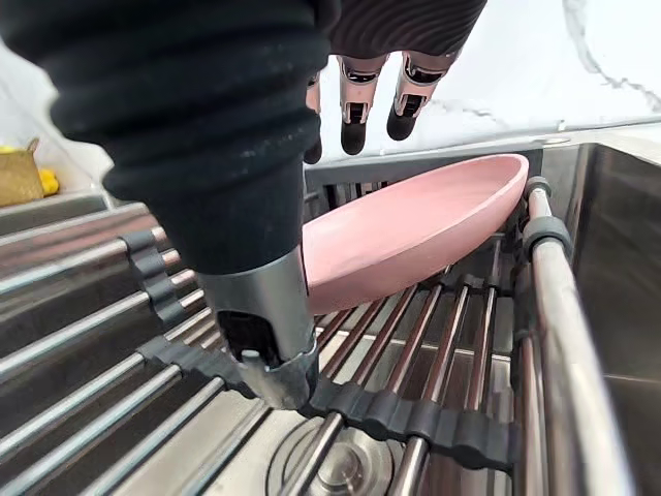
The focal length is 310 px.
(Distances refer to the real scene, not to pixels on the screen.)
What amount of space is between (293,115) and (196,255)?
2.9 centimetres

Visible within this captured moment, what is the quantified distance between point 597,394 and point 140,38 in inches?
3.14

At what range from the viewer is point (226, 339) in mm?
65

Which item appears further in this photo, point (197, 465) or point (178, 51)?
point (197, 465)

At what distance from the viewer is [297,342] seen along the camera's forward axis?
0.218 feet

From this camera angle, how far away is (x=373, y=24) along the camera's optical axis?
65 mm

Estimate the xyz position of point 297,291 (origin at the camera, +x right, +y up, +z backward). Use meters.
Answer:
(-0.005, -0.007, -0.064)

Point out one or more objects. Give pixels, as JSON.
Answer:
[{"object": "rack bars", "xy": [444, 383]}, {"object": "pink dish", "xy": [413, 233]}]

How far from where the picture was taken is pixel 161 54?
38 mm

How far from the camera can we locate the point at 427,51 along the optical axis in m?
0.077

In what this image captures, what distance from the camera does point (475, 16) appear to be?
0.226ft

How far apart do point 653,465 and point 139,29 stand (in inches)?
7.87

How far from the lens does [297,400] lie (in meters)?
0.074

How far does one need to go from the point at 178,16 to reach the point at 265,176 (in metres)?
0.022

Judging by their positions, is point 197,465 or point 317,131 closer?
point 317,131

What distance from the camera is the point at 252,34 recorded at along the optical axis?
0.132 ft

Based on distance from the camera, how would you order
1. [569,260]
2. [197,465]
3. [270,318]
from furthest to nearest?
1. [197,465]
2. [569,260]
3. [270,318]

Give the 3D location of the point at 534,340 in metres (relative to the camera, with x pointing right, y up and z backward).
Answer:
(0.058, -0.022, -0.087)
